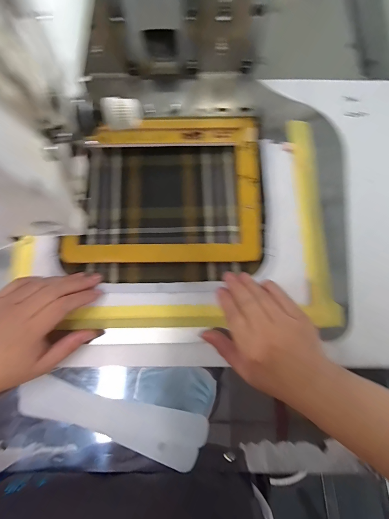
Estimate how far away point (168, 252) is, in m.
0.279
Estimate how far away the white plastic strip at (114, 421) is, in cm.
26.0
